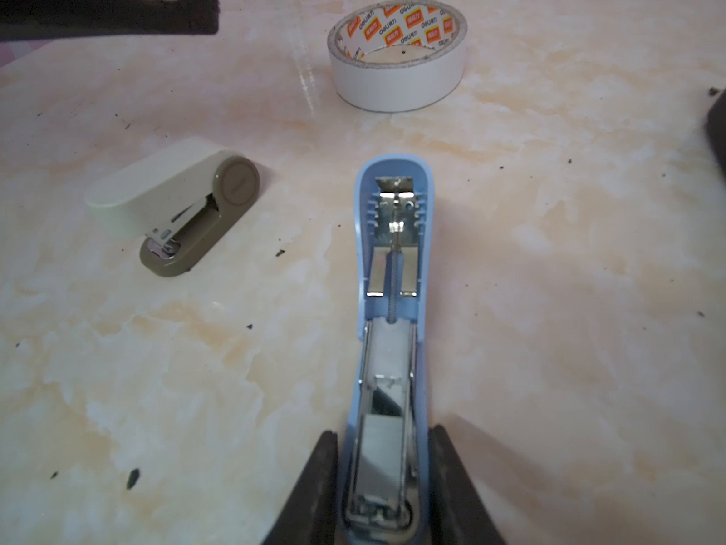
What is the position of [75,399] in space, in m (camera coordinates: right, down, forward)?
(-0.113, 0.047, 0.127)

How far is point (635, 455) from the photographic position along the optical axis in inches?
3.44

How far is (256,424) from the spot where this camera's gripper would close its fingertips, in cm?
4.5

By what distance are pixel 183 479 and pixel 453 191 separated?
0.508 feet

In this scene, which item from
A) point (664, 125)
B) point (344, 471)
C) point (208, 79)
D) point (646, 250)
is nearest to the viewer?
point (344, 471)

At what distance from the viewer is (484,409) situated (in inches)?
3.95

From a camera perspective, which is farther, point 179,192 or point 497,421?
point 179,192

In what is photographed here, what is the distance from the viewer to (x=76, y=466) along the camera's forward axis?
114 millimetres

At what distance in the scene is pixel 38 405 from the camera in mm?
128

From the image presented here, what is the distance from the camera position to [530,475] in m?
0.089

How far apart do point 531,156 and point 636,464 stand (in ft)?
0.431

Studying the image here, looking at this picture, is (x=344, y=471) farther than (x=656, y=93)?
No

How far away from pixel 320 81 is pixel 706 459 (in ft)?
0.868

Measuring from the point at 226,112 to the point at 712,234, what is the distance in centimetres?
27.7

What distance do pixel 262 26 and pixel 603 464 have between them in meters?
0.374

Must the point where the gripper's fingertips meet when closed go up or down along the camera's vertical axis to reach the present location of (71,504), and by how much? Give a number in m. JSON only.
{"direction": "down", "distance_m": 0.022}

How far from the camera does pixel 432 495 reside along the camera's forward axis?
0.256 ft

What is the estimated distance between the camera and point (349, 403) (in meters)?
0.109

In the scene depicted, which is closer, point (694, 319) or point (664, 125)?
point (694, 319)

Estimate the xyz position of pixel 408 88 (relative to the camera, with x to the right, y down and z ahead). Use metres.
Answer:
(0.028, -0.102, 0.180)

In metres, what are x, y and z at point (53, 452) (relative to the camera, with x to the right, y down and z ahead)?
(-0.113, 0.061, 0.118)

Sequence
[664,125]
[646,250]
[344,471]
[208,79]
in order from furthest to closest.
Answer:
[208,79], [664,125], [646,250], [344,471]

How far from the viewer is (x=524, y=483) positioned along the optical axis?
0.089m

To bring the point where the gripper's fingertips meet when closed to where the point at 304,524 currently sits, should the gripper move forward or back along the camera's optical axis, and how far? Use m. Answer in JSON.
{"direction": "back", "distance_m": 0.032}

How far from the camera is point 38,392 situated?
13.1 cm

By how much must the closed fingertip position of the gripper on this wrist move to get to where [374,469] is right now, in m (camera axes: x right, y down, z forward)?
(-0.001, -0.002, -0.014)
